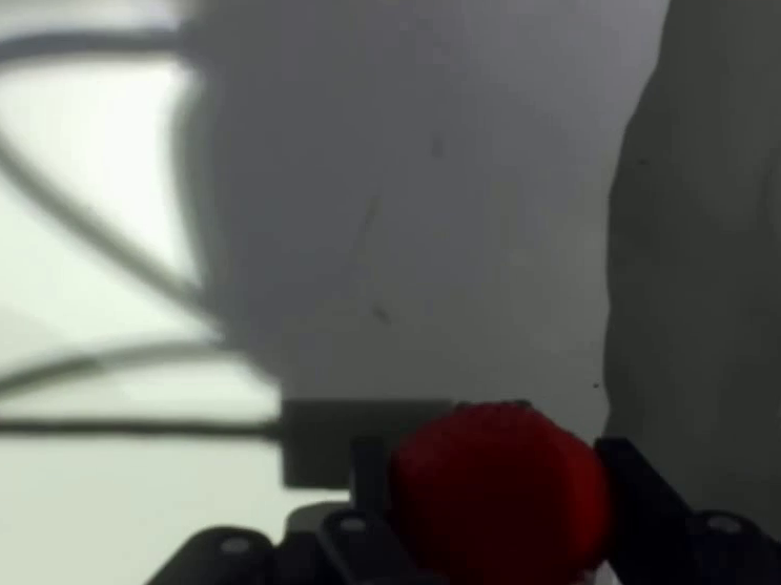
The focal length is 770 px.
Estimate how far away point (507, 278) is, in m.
0.177
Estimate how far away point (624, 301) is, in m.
0.178
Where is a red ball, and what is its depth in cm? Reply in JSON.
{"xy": [500, 499], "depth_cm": 13.9}
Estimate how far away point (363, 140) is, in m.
0.167
